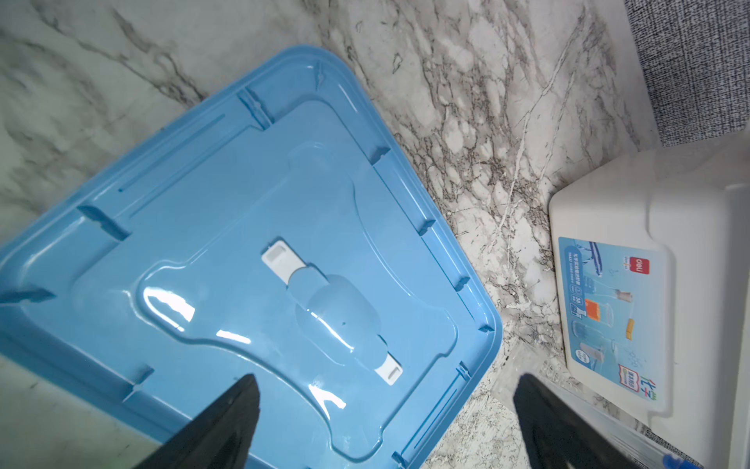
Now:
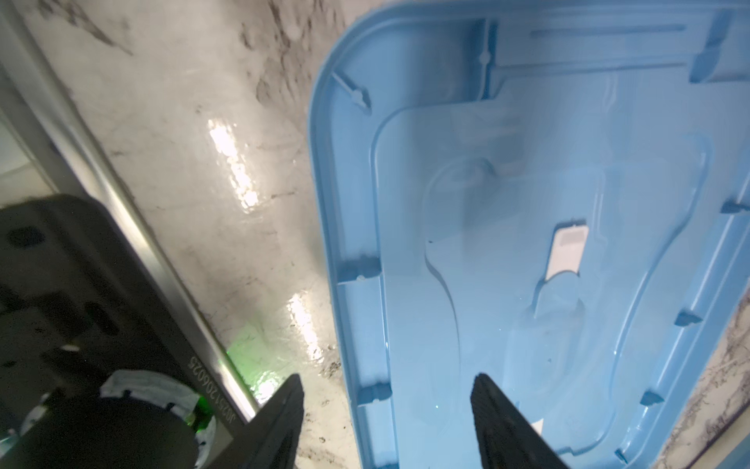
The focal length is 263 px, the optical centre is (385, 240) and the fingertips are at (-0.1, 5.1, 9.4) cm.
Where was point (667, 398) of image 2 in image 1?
[469, 275]
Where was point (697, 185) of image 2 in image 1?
[334, 165]
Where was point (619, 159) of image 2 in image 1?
[261, 195]
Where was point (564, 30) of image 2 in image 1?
[139, 175]
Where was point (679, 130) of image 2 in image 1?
[286, 153]
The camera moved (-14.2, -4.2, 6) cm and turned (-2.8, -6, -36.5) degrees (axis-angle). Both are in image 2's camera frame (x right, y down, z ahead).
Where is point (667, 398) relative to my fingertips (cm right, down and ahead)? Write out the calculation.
In image 1: (469, 275)
Lens distortion: small
With the camera's turn undone = (469, 275) rotated by (2.8, 6, 36.5) degrees = (463, 316)
Disparity in x = 463 − 667 = -204 px
Pixels from centre = 463 − 385 = 78 px
Depth = (focal length × move right − pixels from centre × move ahead) / disparity = (263 × (-14.2) − 78 × 6) / (-204) = (-3734.6 − 468) / (-204) = -4202.6 / (-204) = 20.6 cm
Right of the camera ≈ 22.2 cm
Down from the camera ≈ 11.6 cm
Offset = (right, down, depth) − fingertips = (22.2, 11.6, 20.6) − (-0.1, 5.1, 9.4) = (22.3, 6.5, 11.2) cm
Between the fingers? no
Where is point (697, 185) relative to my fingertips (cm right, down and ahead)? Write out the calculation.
In image 1: (334, 165)
Lens distortion: small
With the camera's turn undone = (334, 165) rotated by (2.8, 6, 36.5) degrees = (419, 145)
Disparity in x = 419 − 697 = -278 px
Pixels from centre = 419 − 385 = 34 px
Depth = (focal length × move right − pixels from centre × move ahead) / disparity = (263 × (-14.2) − 34 × 6) / (-278) = (-3734.6 − 204) / (-278) = -3938.6 / (-278) = 14.2 cm
Right of the camera ≈ 16.9 cm
Down from the camera ≈ -2.8 cm
Offset = (right, down, depth) − fingertips = (16.9, -2.8, 14.2) − (-0.1, 5.1, 9.4) = (17.0, -7.9, 4.8) cm
Between the fingers? no
